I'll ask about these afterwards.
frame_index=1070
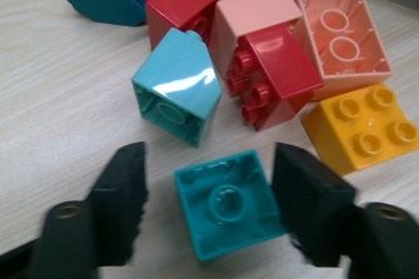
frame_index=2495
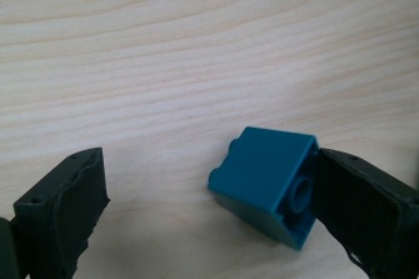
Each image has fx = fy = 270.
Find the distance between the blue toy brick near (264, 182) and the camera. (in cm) 9.5 cm.
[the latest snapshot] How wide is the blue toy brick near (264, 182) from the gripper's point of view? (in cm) 3.1 cm.
